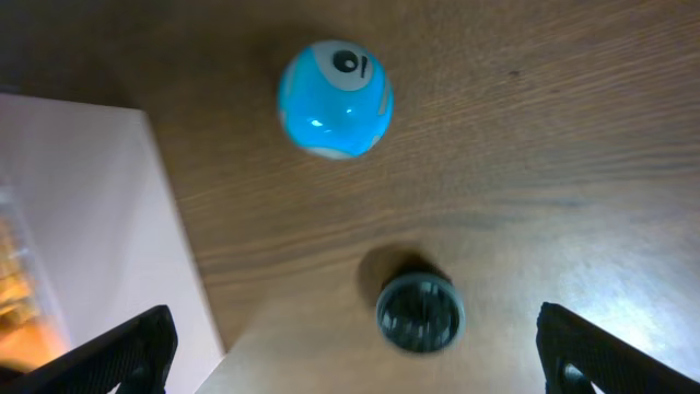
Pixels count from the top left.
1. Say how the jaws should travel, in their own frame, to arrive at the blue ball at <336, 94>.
Left by 0.2 in, up by 1.8 in, forward by 3.6 in
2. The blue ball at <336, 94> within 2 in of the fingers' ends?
No
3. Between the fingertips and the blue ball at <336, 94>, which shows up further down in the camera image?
The fingertips
